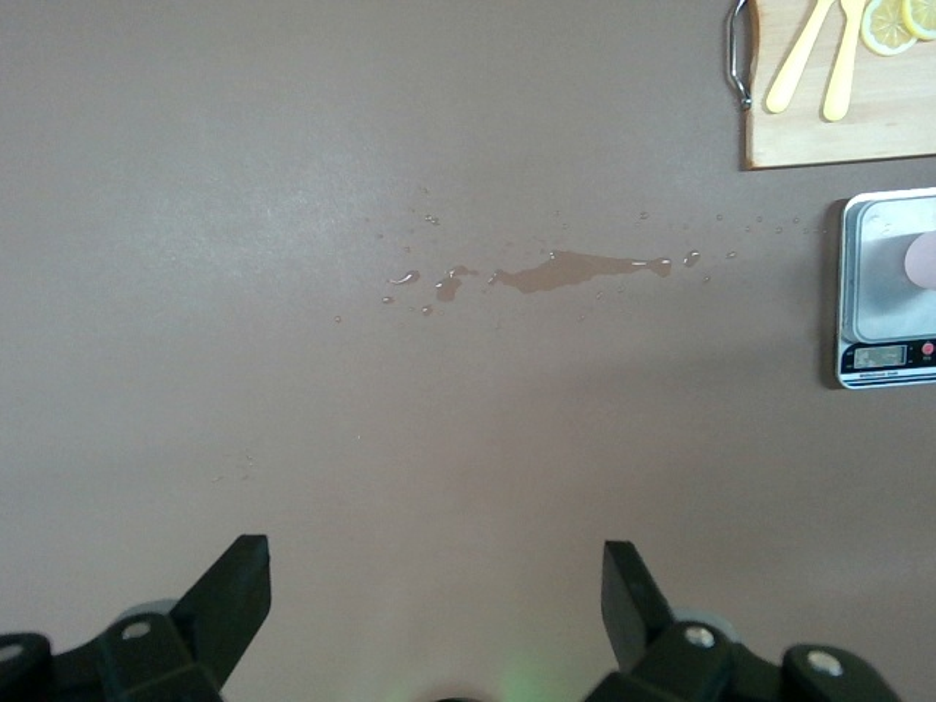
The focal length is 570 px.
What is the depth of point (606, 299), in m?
0.606
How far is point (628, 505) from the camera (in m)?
0.651
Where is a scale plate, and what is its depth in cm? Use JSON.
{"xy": [885, 310], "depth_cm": 57.1}
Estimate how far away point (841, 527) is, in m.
0.658
